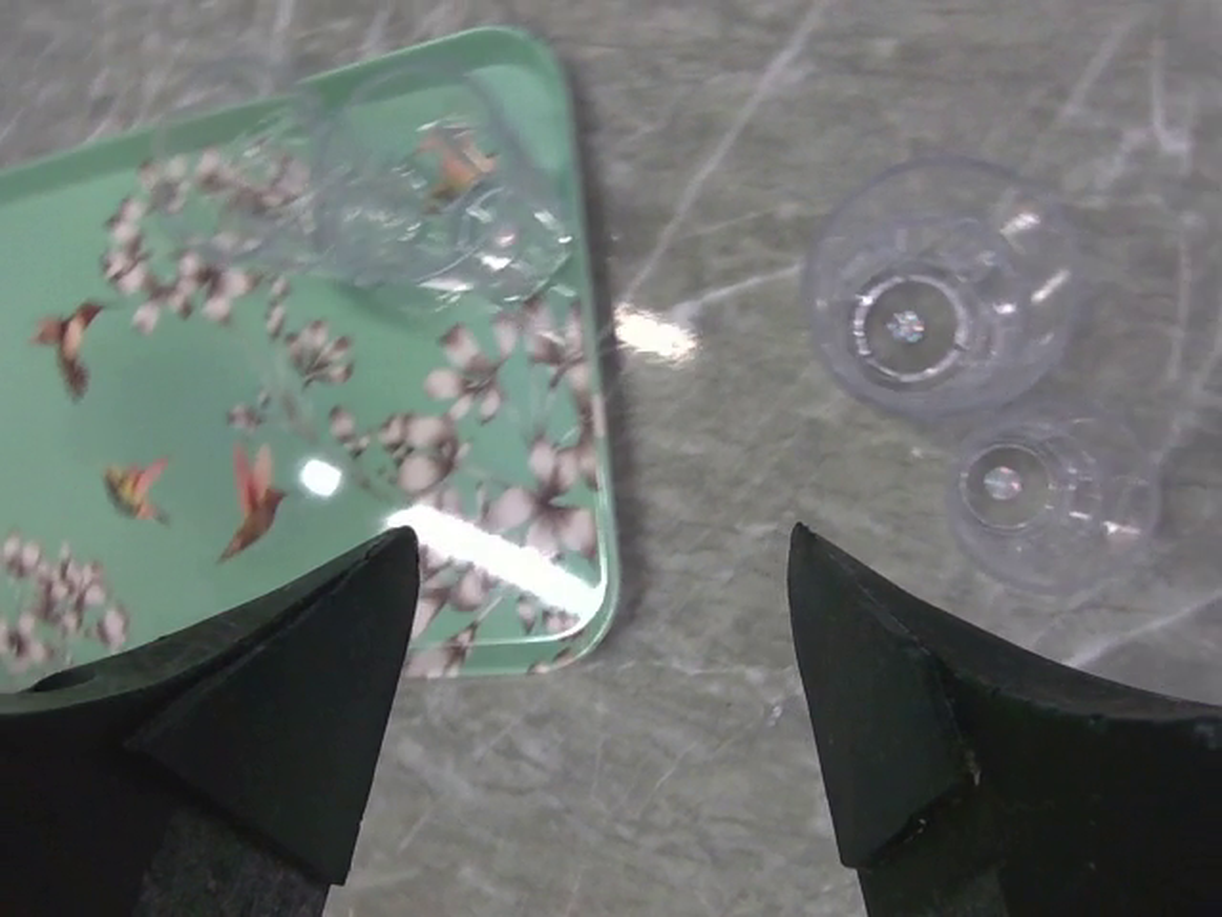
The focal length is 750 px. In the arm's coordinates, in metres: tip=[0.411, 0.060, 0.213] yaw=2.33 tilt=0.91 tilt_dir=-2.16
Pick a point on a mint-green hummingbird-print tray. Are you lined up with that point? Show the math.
Mint-green hummingbird-print tray: pixel (218, 434)
Where the gripper would land if lowered straight down: (742, 497)
Offset right in the image ≈ -0.289 m
Offset up in the image ≈ 0.031 m
Image right, in the arm's axes = (cos(yaw), sin(yaw)) = (cos(2.33), sin(2.33)) = (-0.688, 0.725)
Image up, in the arm's axes = (-sin(yaw), cos(yaw)) = (-0.725, -0.688)
Move = offset right × image right + offset up × image up = -0.289 × (-0.688, 0.725) + 0.031 × (-0.725, -0.688) = (0.176, -0.231) m
New position = tip + move = (0.411, 0.060) + (0.176, -0.231) = (0.587, -0.171) m
Distance to move = √(0.176² + (-0.231)²) = 0.290 m
Lined up (within 0.02 m)? 0.290 ≥ 0.02, so no
